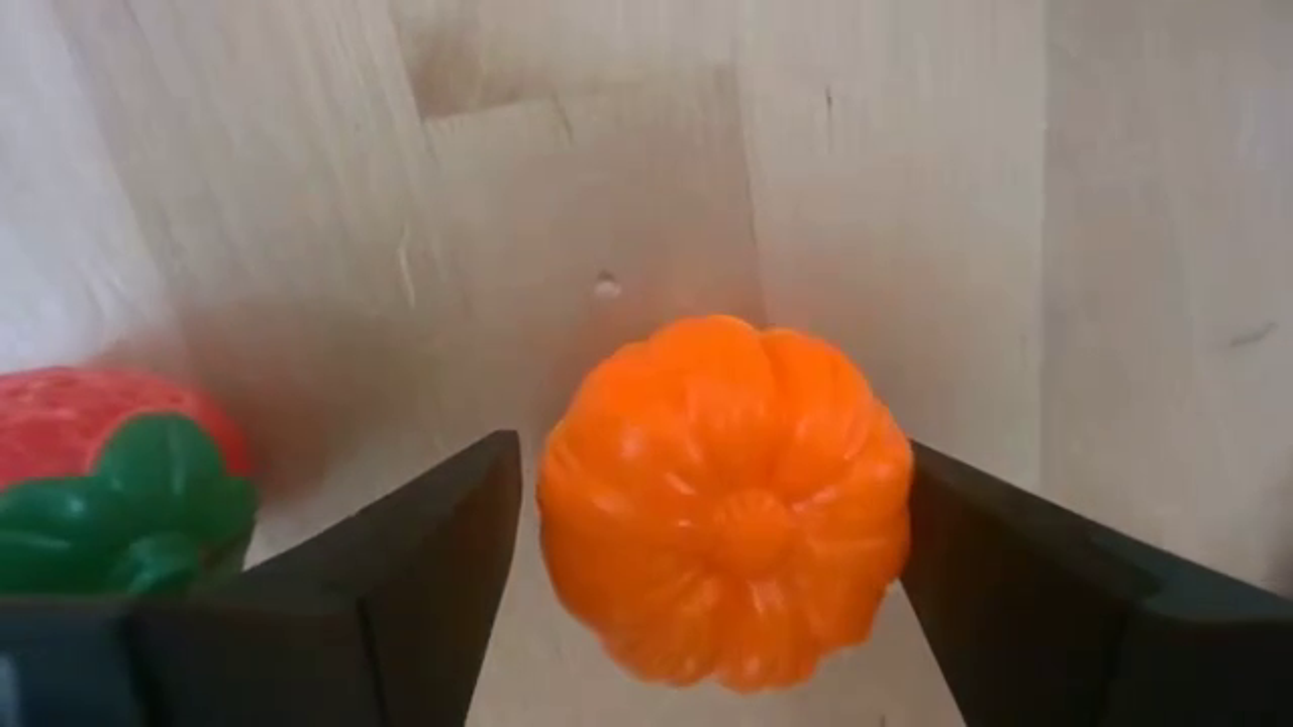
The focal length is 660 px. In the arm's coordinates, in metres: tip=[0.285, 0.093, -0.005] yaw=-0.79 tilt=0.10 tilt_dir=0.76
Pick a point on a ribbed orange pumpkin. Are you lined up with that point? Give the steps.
Ribbed orange pumpkin: at (722, 497)
Spot straight below the gripper: (707, 471)
Error right in the picture ≈ 0.000 m
Error up in the picture ≈ 0.007 m (measured in the arm's xy plane; from this camera angle, the point appears below the landing spot)
Picture right, in the arm's axes = (cos(yaw), sin(yaw)) = (cos(-0.79), sin(-0.79)) = (0.704, -0.710)
Picture up, in the arm's axes = (-sin(yaw), cos(yaw)) = (0.710, 0.704)
Move = error right × picture right + error up × picture up = 0.000 × (0.704, -0.710) + 0.007 × (0.710, 0.704) = (0.005, 0.005) m
Goal = tip + move = (0.285, 0.093) + (0.005, 0.005) = (0.290, 0.098) m
Length of the move = √(0.005² + 0.005²) = 0.007 m
Lined up (within 0.02 m)? 0.007 < 0.02, so yes
